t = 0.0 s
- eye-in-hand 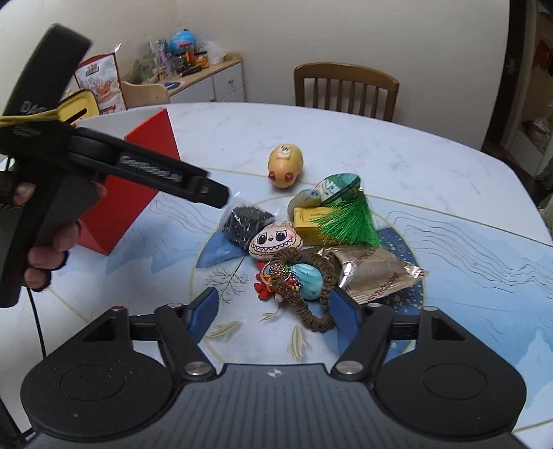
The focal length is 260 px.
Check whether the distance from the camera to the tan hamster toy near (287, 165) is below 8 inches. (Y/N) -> N.
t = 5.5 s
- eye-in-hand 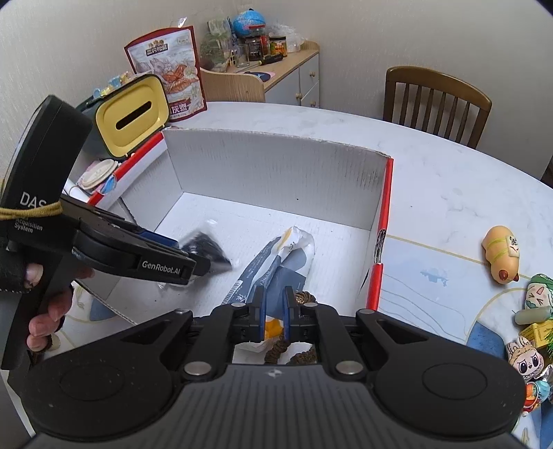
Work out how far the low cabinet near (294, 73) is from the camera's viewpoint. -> 28 inches.
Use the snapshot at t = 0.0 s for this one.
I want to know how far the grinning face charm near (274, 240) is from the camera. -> 10 inches.
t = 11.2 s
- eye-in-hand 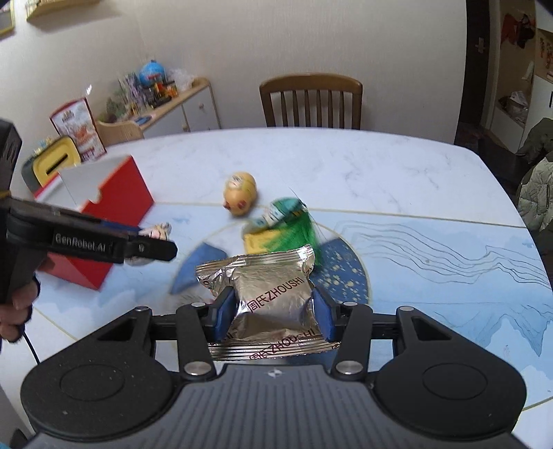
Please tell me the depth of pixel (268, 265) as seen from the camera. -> 6 inches.
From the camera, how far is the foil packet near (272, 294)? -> 6 inches.
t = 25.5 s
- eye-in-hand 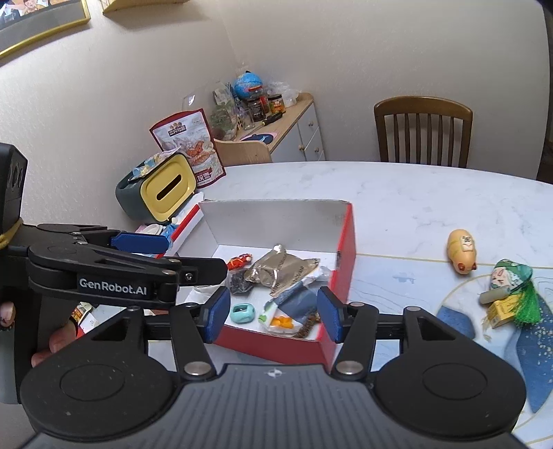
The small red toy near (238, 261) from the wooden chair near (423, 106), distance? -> 39 inches.
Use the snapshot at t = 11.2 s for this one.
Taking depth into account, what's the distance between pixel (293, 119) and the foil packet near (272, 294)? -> 45 inches.
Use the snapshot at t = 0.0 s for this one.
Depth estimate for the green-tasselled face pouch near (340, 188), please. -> 10 inches.
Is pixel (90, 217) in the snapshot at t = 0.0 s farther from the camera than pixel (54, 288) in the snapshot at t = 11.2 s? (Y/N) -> N.
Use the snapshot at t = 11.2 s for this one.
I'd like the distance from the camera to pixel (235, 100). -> 47 inches.
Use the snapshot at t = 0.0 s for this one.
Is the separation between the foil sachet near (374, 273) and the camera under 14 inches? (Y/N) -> Y.
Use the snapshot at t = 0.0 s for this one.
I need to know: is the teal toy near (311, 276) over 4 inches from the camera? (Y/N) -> Y.
